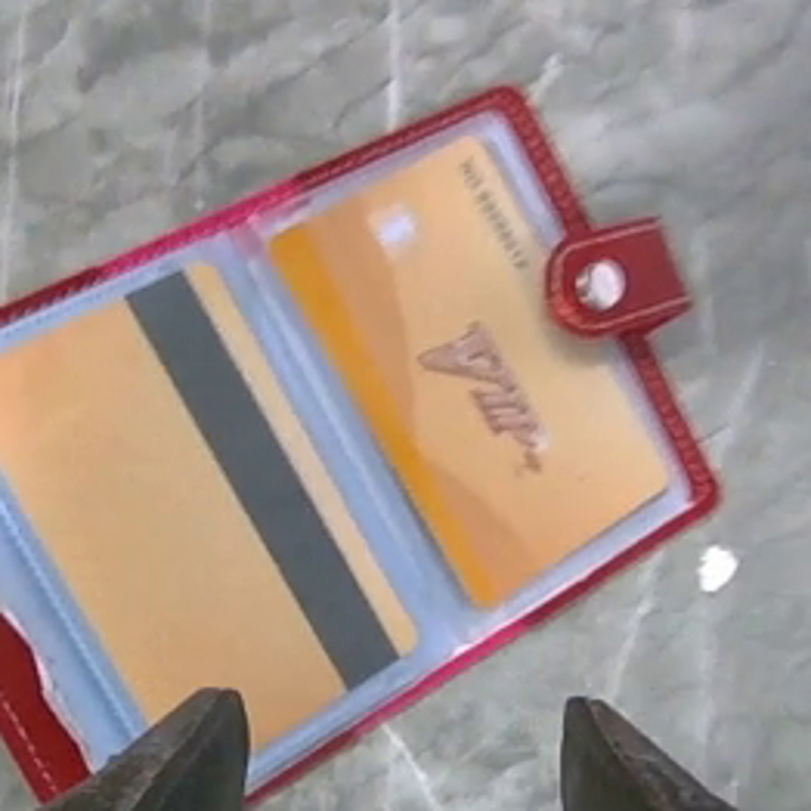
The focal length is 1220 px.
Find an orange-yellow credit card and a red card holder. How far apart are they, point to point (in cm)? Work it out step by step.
Orange-yellow credit card: at (521, 447), depth: about 25.1 cm
Red card holder: at (611, 277), depth: about 24.6 cm
Offset in the image plane: about 3.8 cm
Depth offset = 25.1 - 24.6 = 0.5 cm
Distance = sqrt(offset in the image plane^2 + depth offset^2) = sqrt(3.8^2 + 0.5^2) = 3.8 cm
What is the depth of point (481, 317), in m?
0.249
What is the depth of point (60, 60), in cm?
23.3
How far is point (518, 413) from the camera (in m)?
0.251
